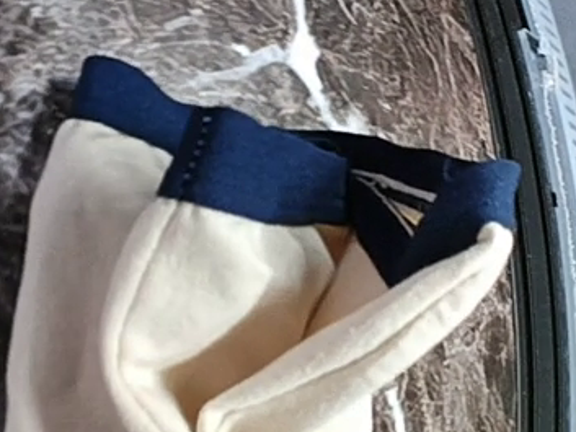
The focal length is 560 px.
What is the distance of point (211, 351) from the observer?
8.9cm

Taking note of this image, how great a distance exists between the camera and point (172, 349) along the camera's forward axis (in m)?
0.085

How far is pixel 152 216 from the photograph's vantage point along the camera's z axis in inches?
3.22

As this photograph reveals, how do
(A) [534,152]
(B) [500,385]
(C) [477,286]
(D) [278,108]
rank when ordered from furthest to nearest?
(A) [534,152] → (B) [500,385] → (D) [278,108] → (C) [477,286]

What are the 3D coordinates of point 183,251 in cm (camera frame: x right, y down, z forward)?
(-1.6, 0.5, 8.3)

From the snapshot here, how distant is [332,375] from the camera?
0.280 ft

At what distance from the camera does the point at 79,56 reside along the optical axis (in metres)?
0.115

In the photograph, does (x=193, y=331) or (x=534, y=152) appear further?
(x=534, y=152)

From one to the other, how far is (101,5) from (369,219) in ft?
0.258

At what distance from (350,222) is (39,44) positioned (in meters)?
0.077

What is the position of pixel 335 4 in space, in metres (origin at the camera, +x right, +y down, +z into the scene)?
(0.017, -0.071, 0.180)

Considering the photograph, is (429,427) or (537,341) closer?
(429,427)

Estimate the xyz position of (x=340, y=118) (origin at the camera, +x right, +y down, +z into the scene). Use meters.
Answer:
(0.016, -0.029, 0.168)

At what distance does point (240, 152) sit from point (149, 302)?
2.7cm

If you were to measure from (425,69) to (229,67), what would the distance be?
0.319 feet

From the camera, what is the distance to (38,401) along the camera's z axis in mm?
89

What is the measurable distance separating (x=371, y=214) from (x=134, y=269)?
0.052 meters

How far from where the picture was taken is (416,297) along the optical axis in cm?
8.0

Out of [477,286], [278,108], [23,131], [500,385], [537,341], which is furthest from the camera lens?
[537,341]

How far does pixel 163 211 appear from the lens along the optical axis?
8.2 centimetres

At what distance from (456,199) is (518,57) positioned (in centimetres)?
23.0

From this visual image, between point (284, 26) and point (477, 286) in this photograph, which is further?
point (284, 26)

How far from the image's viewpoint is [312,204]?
103 mm
